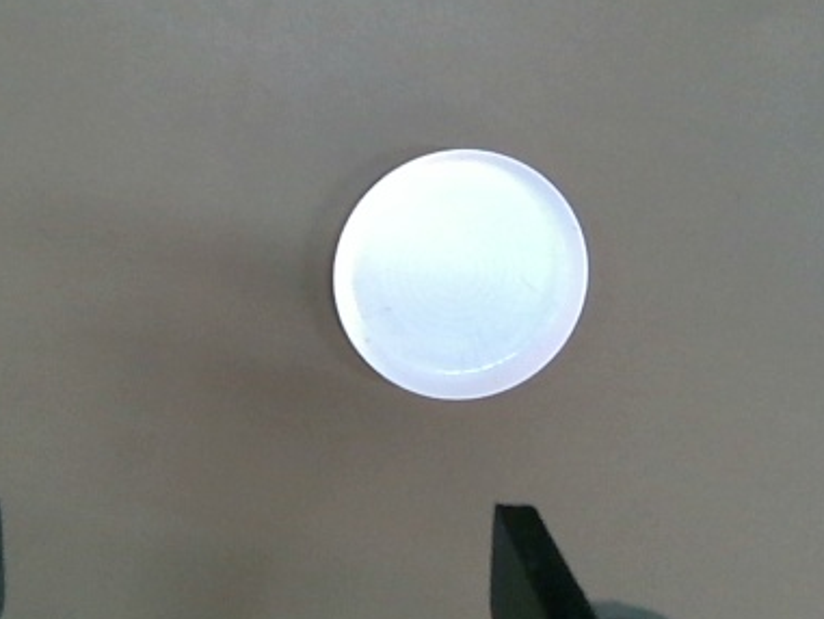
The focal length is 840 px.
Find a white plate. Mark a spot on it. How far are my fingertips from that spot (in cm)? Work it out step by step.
Where the fingertips would meet: pixel (255, 524), depth ~ 16.4 cm
White plate: pixel (461, 260), depth ~ 61.4 cm
Ahead = object depth - fingertip depth = 61.4 - 16.4 = 45.0 cm
Right of the fingertips ~ 12.2 cm
Down from the fingertips ~ -3.0 cm
Total distance = sqrt(ahead**2 + right**2 + down**2) = sqrt(45.0**2 + 12.2**2 + (-3.0)**2) = 46.7 cm
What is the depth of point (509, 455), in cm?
64.6
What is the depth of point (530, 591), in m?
0.12
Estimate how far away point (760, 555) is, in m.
0.66
